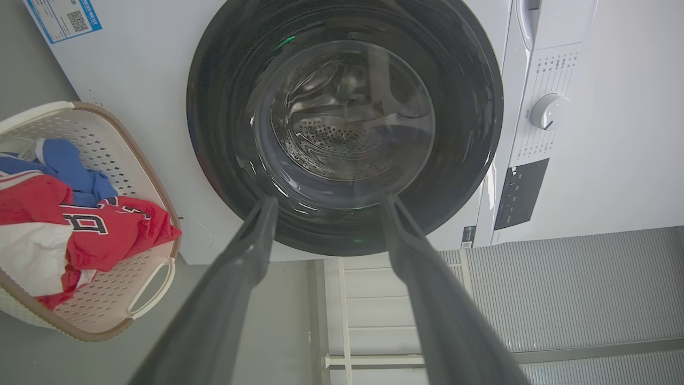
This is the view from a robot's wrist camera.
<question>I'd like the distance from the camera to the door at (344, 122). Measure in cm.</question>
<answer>48.6 cm.</answer>
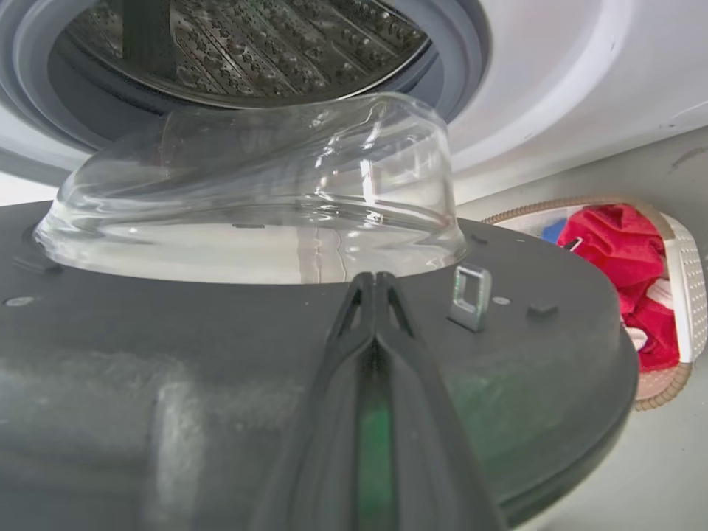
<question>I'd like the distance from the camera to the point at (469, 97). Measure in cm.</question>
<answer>29.7 cm.</answer>
